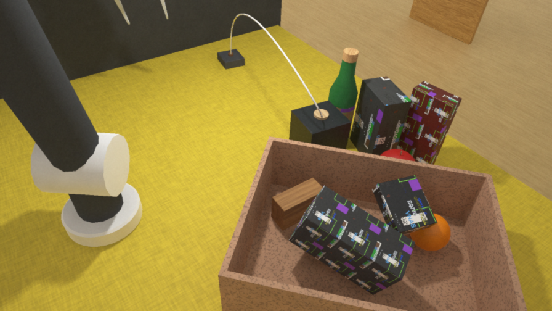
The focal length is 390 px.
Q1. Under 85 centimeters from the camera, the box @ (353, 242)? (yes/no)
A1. Yes

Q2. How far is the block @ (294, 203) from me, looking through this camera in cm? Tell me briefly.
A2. 70.2 centimeters.

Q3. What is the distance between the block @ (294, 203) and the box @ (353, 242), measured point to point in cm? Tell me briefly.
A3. Estimated: 15.9 centimeters.

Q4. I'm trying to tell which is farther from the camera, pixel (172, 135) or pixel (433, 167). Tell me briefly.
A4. Pixel (172, 135) is further.

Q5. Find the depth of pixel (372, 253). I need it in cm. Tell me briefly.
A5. 56.8 centimeters.

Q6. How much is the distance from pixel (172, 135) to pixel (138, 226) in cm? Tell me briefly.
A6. My estimate is 26.3 centimeters.

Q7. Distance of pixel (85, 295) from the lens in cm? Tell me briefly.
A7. Approximately 62.4 centimeters.

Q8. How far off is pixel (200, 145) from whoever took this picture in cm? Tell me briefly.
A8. It's roughly 89.7 centimeters from the lens.

